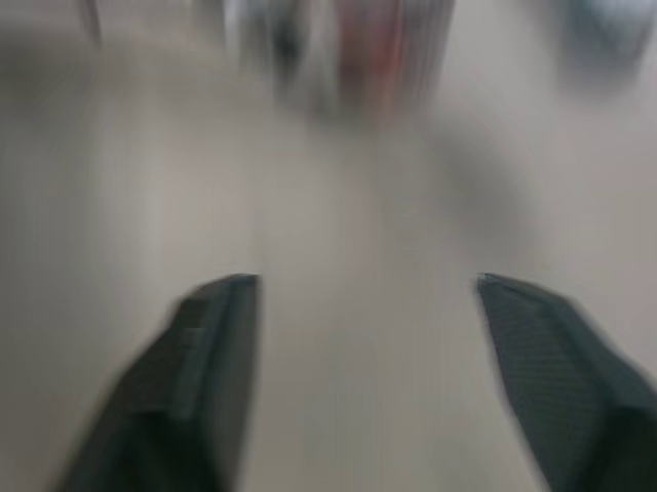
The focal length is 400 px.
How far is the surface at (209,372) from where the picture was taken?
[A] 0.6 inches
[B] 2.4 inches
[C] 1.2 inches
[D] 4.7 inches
B
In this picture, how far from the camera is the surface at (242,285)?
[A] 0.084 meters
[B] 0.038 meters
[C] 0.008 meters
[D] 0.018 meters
A
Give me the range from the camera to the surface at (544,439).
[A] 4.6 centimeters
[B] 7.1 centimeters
B
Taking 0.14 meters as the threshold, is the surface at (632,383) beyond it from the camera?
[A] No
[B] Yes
A
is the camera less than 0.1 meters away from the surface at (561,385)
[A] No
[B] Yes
B
